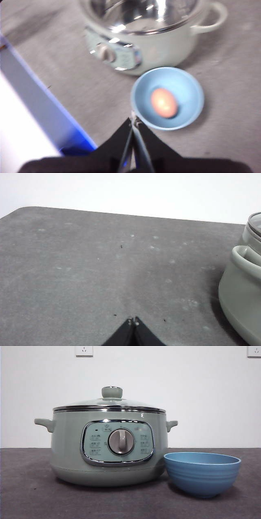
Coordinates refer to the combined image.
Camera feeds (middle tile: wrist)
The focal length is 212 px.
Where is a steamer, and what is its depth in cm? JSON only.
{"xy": [251, 303], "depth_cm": 24.7}
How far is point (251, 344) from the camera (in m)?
0.263
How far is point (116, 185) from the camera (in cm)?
69.6
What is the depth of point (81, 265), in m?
0.422
